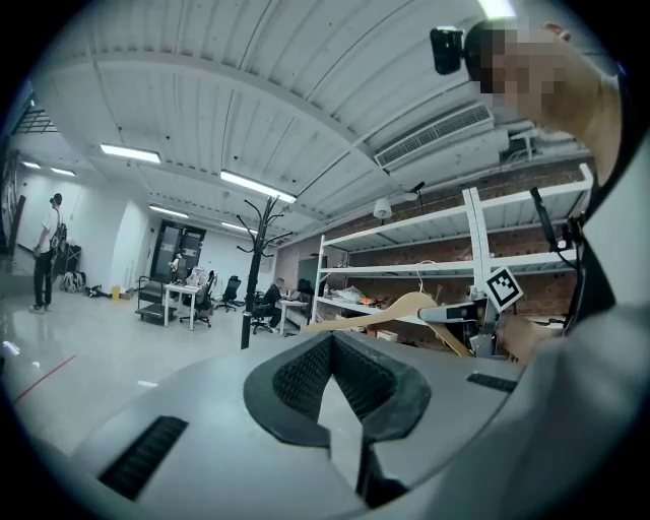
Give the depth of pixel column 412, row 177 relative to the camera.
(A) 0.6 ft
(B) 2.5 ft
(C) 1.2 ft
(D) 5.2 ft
(D) 5.2 ft
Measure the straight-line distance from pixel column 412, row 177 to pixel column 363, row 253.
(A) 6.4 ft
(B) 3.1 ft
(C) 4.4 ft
(C) 4.4 ft
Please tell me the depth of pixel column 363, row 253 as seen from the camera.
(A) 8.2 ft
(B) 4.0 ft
(A) 8.2 ft
